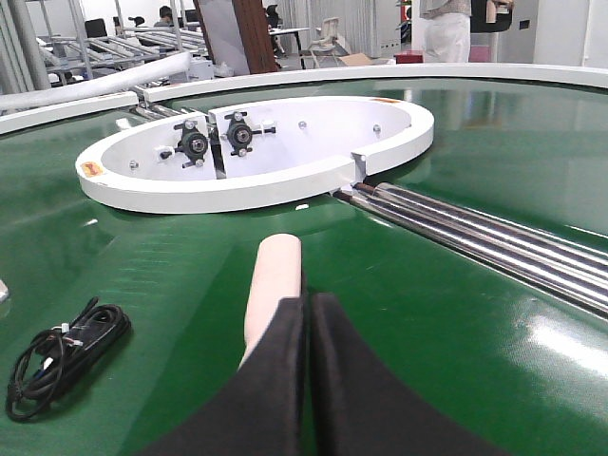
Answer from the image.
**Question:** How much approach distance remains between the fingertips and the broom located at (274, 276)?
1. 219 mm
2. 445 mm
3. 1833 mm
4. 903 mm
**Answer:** 1

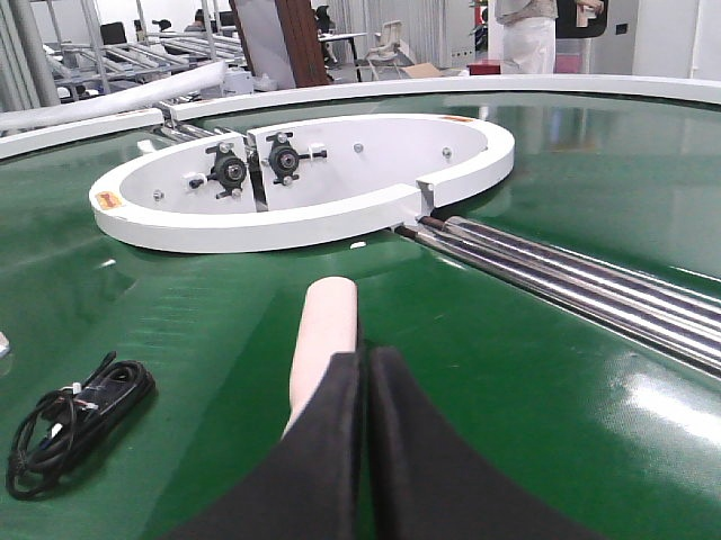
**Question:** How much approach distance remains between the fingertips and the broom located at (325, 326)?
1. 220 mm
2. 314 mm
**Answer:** 1

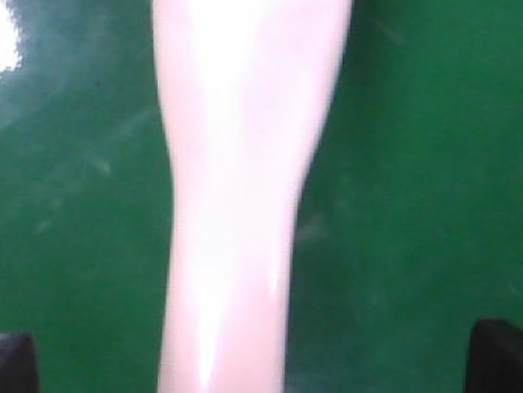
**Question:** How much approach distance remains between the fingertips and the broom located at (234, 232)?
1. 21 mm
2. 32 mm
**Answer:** 2

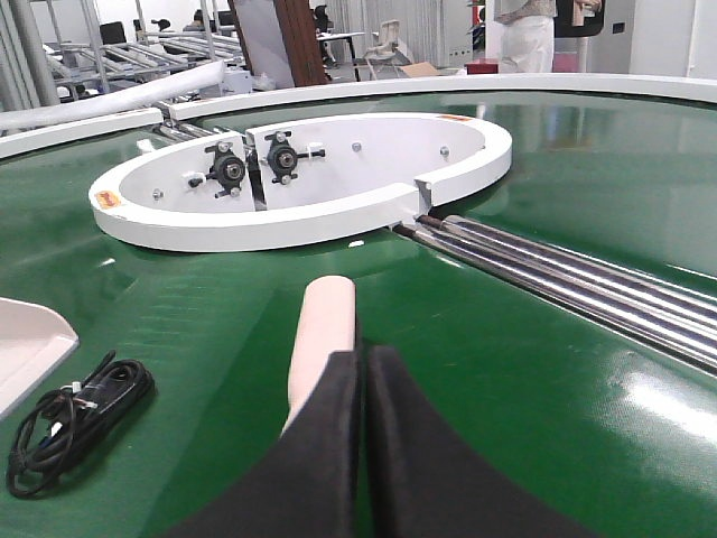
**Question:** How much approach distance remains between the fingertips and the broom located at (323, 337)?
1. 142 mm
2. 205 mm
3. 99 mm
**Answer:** 2

